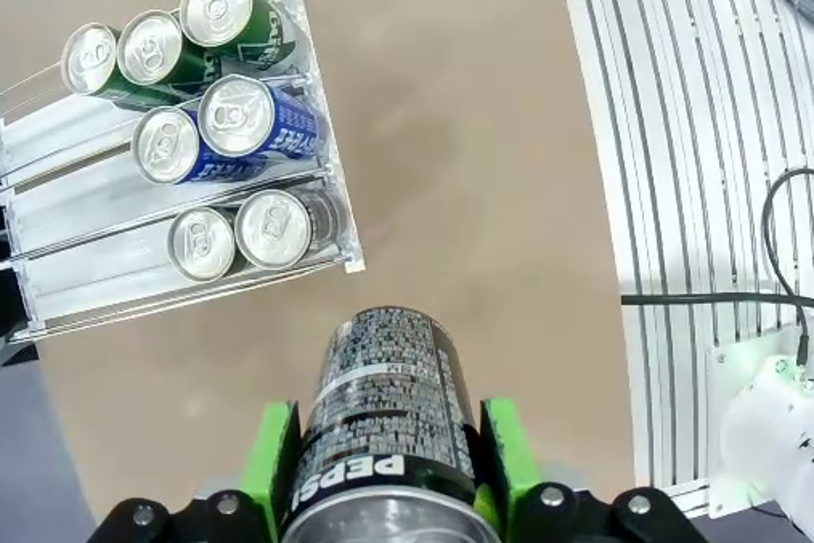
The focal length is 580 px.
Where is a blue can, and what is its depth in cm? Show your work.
Pixel: (249, 119)
Endpoints: (258, 81), (258, 156)
Size in the image = 156 - 81 = 75 px
Physical size ≈ 4.7 cm
Depth = focal length * physical size / size in the image = 580 * 4.7 / 75 = 36.3 cm
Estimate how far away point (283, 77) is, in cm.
46.6
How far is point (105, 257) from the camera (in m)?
0.516
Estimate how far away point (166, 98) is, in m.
0.421
